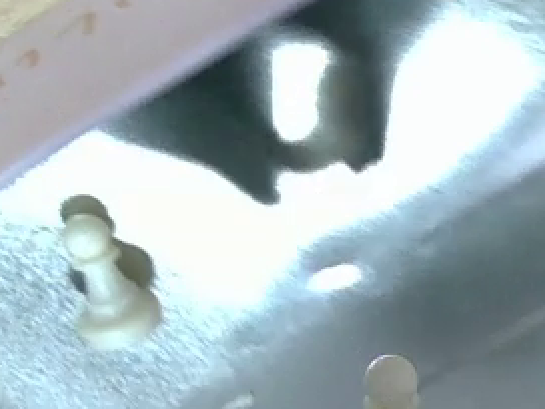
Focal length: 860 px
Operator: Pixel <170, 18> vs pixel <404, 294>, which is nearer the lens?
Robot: Pixel <170, 18>.
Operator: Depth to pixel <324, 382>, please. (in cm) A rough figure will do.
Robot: Roughly 20 centimeters.
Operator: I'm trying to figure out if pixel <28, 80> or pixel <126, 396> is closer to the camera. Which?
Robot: Pixel <28, 80>.
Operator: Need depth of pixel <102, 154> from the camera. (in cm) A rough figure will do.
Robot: Roughly 16 centimeters.
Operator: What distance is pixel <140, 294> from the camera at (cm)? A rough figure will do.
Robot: Roughly 18 centimeters.
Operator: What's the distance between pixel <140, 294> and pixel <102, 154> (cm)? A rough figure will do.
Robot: Roughly 3 centimeters.
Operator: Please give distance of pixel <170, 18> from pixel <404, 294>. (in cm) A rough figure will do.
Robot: Roughly 9 centimeters.
